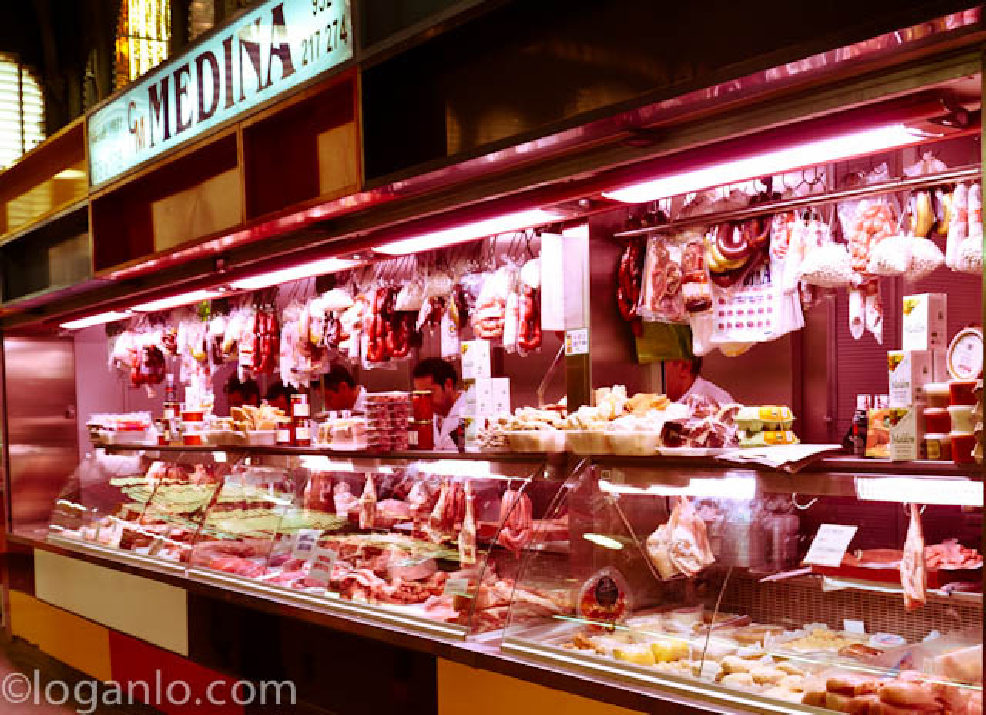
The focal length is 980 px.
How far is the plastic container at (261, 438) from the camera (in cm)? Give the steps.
Endpoints: (247, 438), (276, 437)
Real span ≈ 15.5 cm
Apparent span = √((276 - 247)² + (438 - 437)²) = 29 px
Distance = focal length · real span / apparent span = 980 · 15.5 / 29 = 523.8 cm
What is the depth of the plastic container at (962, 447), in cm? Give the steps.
Endpoints: (962, 433), (962, 463)
Real span ≈ 7.7 cm
Apparent span = 463 - 433 = 30 px
Distance = focal length · real span / apparent span = 980 · 7.7 / 30 = 251.5 cm
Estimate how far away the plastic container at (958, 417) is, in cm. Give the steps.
Endpoints: (946, 409), (974, 409)
Real span ≈ 7.3 cm
Apparent span = 974 - 946 = 28 px
Distance = focal length · real span / apparent span = 980 · 7.3 / 28 = 255.5 cm
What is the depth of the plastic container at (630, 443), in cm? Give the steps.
Endpoints: (608, 443), (660, 443)
Real span ≈ 17.0 cm
Apparent span = 660 - 608 = 52 px
Distance = focal length · real span / apparent span = 980 · 17.0 / 52 = 320.4 cm
